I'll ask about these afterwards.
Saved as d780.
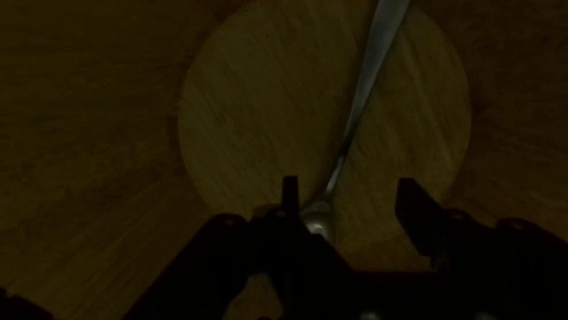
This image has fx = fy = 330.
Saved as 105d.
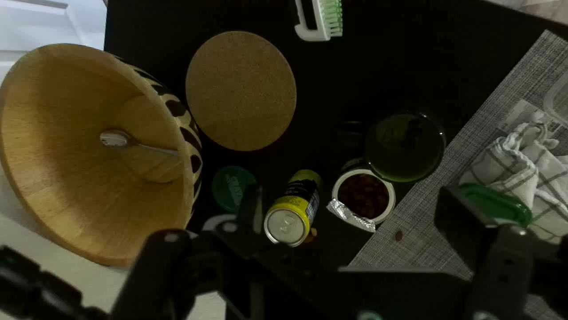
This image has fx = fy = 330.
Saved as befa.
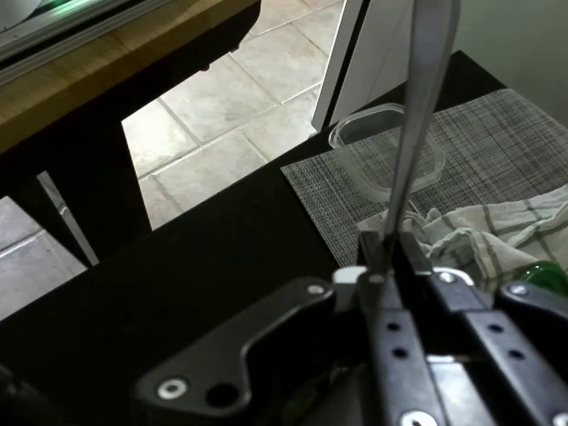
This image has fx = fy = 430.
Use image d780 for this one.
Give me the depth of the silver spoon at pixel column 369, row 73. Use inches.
That's 6.4 inches.
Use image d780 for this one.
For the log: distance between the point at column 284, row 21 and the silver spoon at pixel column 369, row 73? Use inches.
approx 1.9 inches
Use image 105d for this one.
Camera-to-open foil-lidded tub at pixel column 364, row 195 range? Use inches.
Maybe 18.4 inches.
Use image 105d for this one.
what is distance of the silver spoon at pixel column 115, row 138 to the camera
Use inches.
22.4 inches.
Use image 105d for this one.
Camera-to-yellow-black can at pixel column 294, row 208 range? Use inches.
Somewhere near 15.3 inches.
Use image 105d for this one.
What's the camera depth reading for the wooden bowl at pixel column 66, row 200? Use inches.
Around 20.6 inches.
